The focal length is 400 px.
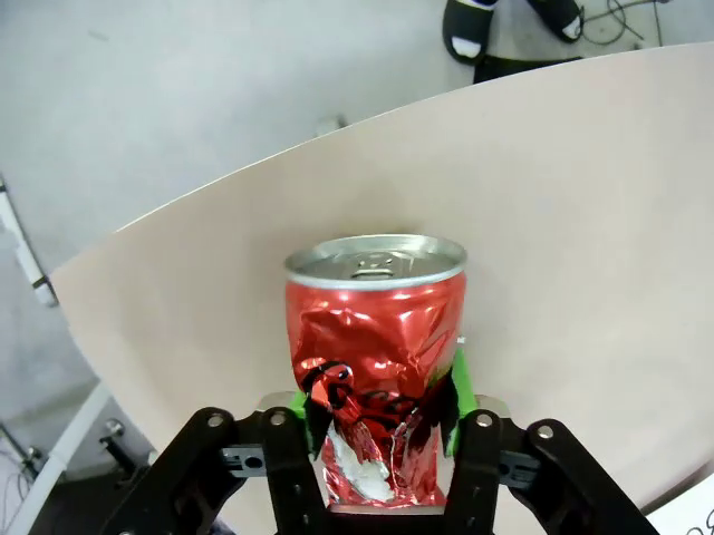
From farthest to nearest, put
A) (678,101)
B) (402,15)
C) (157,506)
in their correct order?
(402,15) > (678,101) > (157,506)

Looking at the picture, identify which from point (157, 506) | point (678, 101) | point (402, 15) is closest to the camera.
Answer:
point (157, 506)

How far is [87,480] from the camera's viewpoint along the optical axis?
4.142 feet

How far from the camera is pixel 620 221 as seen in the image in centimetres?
13.3

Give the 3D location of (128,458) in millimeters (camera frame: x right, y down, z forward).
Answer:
(-921, 667, 1283)

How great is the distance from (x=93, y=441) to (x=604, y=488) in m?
1.727

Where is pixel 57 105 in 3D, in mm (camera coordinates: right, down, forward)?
(-803, -476, 750)

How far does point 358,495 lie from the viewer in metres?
0.125

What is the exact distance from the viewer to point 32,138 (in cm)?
76.9

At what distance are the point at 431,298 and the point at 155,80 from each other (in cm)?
97.4

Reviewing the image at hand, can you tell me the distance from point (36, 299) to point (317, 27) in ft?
3.859

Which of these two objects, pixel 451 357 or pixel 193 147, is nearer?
pixel 451 357

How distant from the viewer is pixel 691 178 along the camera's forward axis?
0.123 m

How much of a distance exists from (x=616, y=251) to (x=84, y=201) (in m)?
1.121

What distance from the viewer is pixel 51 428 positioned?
3.869 feet

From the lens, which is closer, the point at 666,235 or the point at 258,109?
the point at 666,235

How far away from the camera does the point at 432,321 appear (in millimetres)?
115

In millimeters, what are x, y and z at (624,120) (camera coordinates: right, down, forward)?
(94, -61, 116)

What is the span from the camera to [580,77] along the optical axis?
0.358 feet

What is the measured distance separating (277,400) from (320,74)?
34.41 inches

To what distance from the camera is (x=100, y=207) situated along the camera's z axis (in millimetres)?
868

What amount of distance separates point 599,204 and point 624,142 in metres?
0.026

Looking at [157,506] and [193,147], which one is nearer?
[157,506]
